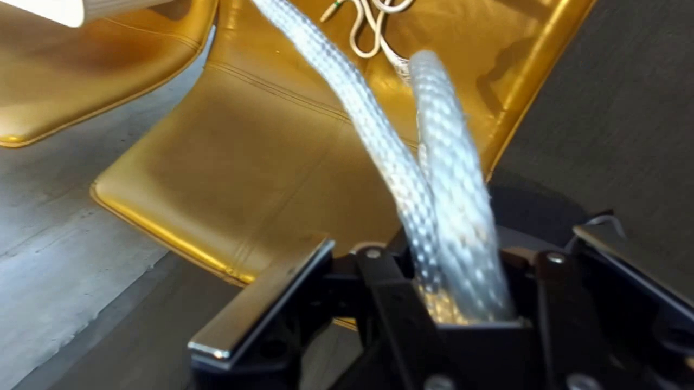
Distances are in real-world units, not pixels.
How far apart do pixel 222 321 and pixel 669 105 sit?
134.0 centimetres

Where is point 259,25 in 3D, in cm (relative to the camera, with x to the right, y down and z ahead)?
(-11.6, -22.8, 53.3)

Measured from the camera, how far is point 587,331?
82 millimetres

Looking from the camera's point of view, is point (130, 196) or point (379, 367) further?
point (130, 196)

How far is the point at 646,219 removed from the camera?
3.933 feet

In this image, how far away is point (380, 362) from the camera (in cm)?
8.4

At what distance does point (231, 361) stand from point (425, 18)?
1.526ft

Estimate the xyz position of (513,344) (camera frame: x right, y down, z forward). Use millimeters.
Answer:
(37, 34, 89)

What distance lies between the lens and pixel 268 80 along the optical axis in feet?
1.815

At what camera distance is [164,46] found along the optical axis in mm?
546

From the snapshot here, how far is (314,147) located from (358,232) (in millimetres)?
138

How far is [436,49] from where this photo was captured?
0.476m

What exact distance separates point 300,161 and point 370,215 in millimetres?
112

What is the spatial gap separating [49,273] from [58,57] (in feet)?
0.940

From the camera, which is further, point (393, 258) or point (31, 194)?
point (31, 194)

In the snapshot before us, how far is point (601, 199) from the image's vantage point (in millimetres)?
1220

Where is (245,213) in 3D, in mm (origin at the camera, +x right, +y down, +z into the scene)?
(-106, 20, 421)

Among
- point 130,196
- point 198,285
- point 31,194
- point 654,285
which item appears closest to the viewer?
point 654,285

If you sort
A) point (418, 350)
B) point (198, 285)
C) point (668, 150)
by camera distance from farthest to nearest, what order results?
point (668, 150)
point (198, 285)
point (418, 350)

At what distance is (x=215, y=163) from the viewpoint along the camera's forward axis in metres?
0.457

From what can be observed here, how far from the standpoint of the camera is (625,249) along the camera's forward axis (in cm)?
11.8

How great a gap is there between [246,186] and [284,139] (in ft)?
0.302

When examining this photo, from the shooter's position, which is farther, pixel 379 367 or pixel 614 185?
pixel 614 185
